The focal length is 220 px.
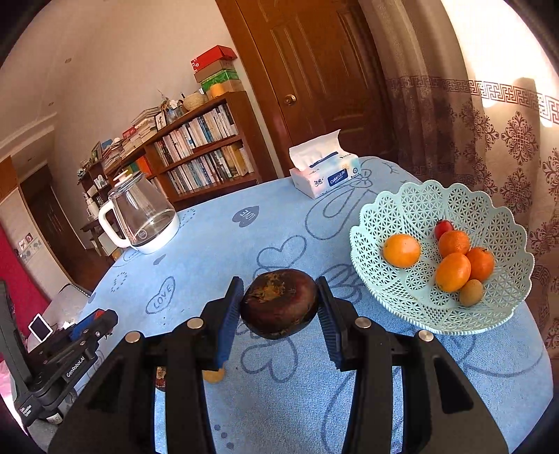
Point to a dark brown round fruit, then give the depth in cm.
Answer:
(280, 307), 9.4 cm

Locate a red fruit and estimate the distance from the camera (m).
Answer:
(443, 228), 0.205 m

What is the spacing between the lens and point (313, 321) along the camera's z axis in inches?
8.18

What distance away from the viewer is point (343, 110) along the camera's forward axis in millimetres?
1096

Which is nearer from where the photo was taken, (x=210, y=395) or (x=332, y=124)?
(x=210, y=395)

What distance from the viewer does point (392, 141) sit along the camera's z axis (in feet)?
3.609

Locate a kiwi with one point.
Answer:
[471, 292]

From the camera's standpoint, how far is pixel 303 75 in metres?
1.030

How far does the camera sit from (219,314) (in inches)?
3.36

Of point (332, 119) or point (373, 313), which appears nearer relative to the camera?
point (373, 313)

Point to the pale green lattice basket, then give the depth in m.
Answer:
(402, 210), 0.249 m

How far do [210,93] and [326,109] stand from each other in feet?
2.266

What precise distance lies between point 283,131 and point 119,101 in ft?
5.257

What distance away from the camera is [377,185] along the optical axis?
1.207ft

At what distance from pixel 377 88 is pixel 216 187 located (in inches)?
47.76

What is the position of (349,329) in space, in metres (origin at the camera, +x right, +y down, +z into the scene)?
(0.029, 0.040, 0.076)

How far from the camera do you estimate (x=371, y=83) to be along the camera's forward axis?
37.11 inches

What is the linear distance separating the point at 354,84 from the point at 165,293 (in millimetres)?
1318

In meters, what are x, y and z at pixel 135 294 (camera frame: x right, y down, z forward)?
(-0.280, 0.130, 0.342)

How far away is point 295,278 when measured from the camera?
10.8 cm

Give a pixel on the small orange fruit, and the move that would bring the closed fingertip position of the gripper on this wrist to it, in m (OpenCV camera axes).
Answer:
(214, 375), offset (-0.063, 0.109, 0.041)
